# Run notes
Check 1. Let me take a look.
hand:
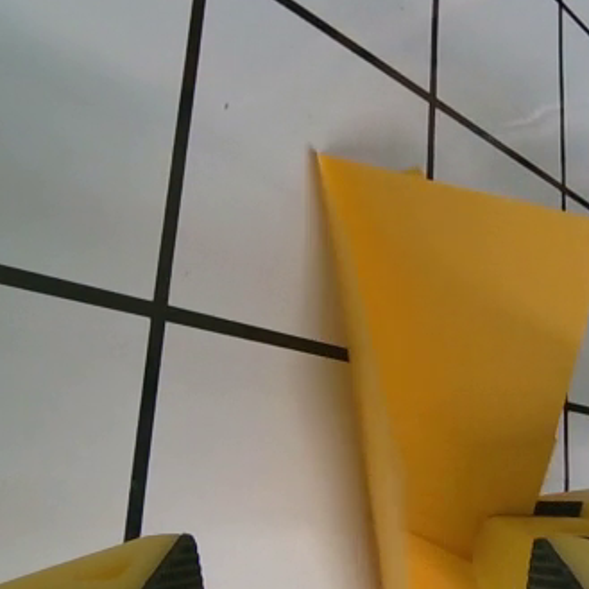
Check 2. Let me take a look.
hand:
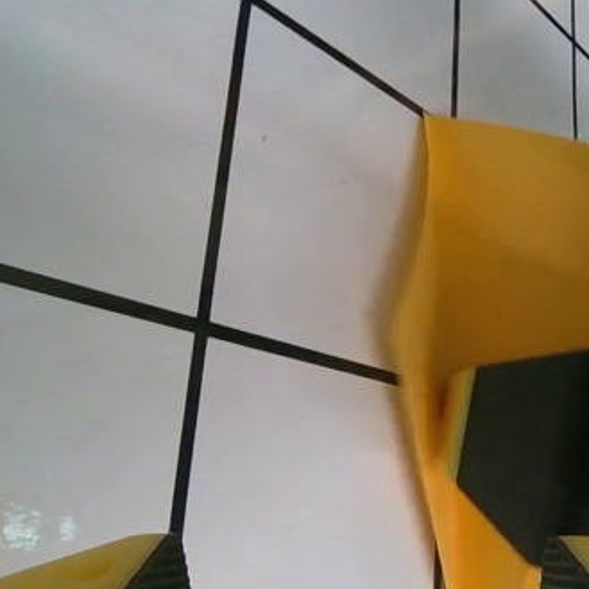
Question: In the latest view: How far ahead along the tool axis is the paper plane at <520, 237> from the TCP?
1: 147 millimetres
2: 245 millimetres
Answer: 1

